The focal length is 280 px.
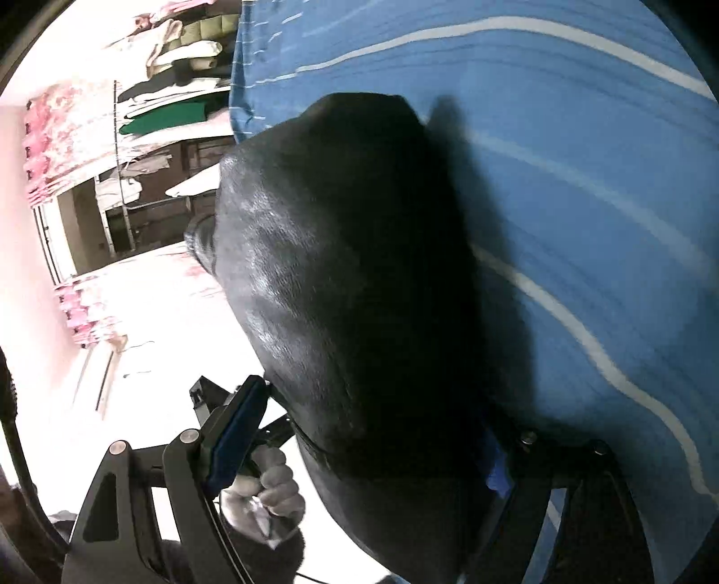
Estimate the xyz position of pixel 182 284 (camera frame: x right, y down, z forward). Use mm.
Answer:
(-1741, -191, 2428)

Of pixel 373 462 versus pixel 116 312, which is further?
pixel 116 312

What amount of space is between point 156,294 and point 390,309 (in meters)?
3.019

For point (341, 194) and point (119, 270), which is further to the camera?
point (119, 270)

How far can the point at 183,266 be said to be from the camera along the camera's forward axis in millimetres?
2420

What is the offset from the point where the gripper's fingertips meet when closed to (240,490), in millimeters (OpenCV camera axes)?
(-160, 223, 169)

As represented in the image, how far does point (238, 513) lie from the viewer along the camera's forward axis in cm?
27.3

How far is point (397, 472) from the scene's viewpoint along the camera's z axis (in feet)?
0.279

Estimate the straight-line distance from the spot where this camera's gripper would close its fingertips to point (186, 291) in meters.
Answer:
2.879

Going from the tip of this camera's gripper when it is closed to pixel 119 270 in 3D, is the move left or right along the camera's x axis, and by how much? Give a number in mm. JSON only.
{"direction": "left", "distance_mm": 2440}

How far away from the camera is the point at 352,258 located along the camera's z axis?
7.7cm

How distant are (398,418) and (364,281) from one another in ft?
0.148

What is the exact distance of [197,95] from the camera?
3.367ft

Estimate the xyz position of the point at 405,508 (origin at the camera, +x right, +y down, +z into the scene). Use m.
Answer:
(0.019, 0.078, 0.084)

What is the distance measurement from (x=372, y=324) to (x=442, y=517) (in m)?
0.082

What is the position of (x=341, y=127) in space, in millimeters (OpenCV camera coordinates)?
(-5, -57, 78)

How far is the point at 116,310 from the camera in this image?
212.5cm

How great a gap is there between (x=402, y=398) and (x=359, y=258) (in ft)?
0.147

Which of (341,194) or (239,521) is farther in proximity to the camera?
(239,521)

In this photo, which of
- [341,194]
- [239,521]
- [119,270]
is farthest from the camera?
[119,270]

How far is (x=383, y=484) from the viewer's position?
0.283ft

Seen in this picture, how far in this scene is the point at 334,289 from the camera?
0.079 meters

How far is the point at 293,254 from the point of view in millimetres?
81

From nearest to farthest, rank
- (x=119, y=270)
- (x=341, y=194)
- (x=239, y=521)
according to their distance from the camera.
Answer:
(x=341, y=194)
(x=239, y=521)
(x=119, y=270)

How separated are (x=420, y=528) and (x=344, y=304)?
0.305ft

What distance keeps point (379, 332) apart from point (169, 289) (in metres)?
2.969

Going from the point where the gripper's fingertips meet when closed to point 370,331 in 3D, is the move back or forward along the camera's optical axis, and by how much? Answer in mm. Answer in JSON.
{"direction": "back", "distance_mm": 49}
